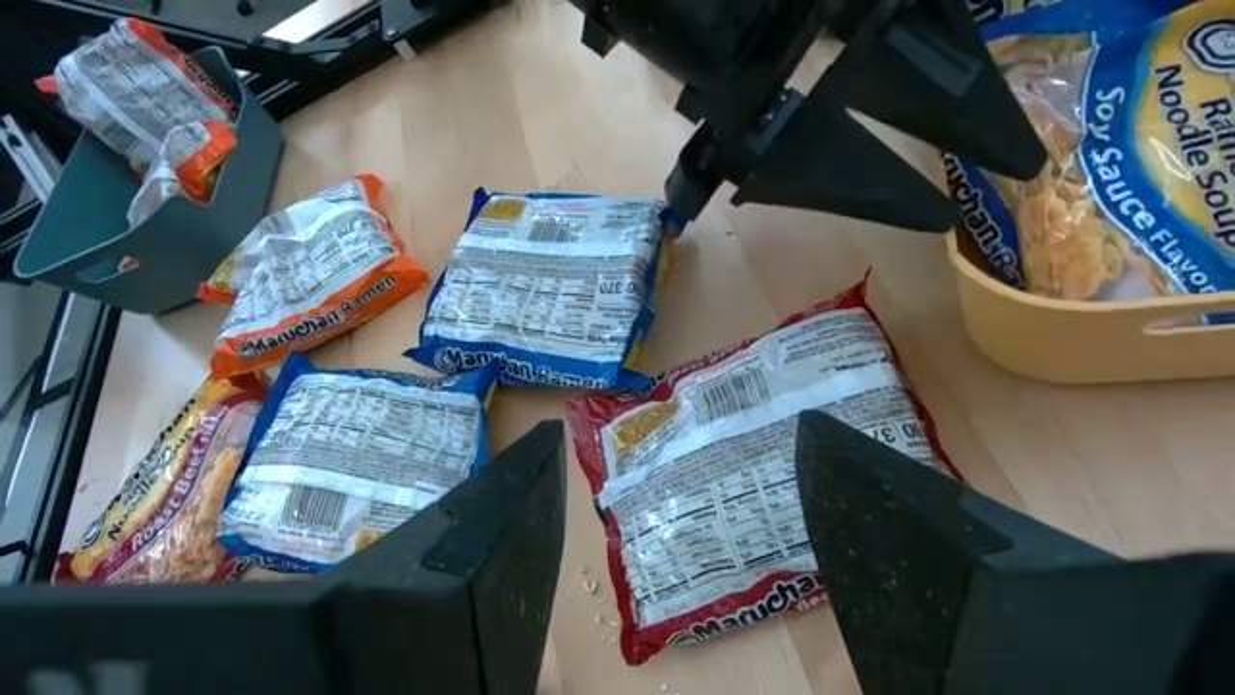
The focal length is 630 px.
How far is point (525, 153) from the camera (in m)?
0.425
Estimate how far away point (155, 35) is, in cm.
48.0
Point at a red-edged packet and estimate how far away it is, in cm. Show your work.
Location: (761, 454)
Endpoints: (705, 357), (809, 607)
Size in pixels = √((809 - 705)² + (607 - 357)²) = 271 px
Actual size ≈ 10.4 cm
Distance = focal length × actual size / size in pixels = 630 × 10.4 / 271 = 24.2 cm
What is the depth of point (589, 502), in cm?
28.7
